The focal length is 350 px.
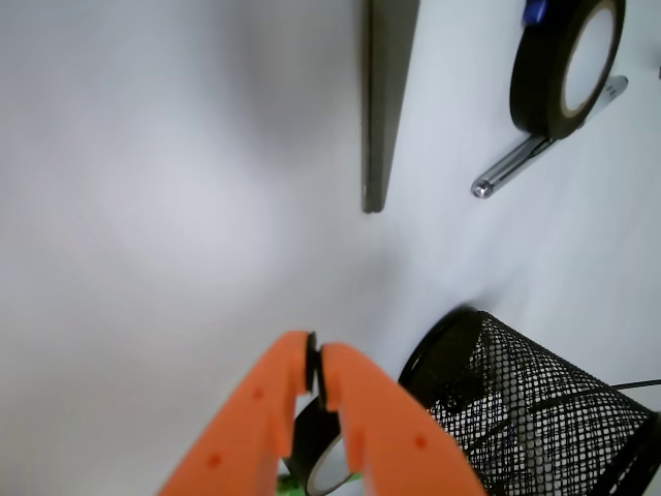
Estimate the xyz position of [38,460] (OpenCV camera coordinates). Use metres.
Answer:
(-0.070, 0.048, 0.080)

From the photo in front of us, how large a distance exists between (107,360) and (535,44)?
0.548 feet

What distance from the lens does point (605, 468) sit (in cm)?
14.4

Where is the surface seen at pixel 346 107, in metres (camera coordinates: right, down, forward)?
(0.001, -0.039, 0.093)

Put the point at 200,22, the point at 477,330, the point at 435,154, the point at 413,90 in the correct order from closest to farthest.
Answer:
the point at 200,22 → the point at 413,90 → the point at 435,154 → the point at 477,330

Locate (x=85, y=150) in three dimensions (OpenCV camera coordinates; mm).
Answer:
(-44, -18, 61)

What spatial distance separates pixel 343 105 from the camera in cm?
9.2

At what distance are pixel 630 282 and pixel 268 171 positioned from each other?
62.0 cm

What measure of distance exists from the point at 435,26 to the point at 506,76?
5.1 cm

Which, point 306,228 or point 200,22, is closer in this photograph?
point 200,22

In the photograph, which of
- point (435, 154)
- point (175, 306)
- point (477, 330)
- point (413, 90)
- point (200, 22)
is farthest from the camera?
point (477, 330)

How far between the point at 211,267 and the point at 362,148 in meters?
0.053

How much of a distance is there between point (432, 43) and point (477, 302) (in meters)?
0.165

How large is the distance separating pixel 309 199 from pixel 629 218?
517 mm

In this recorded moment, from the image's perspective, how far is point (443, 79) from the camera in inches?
4.43

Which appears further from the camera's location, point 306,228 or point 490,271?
point 490,271

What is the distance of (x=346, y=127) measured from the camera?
96mm

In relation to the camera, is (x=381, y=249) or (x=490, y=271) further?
(x=490, y=271)

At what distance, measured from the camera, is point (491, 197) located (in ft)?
0.569

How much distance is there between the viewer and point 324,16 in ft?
0.256

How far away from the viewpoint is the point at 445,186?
5.57 inches

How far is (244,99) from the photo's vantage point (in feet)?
0.245

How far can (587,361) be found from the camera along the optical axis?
2.017ft
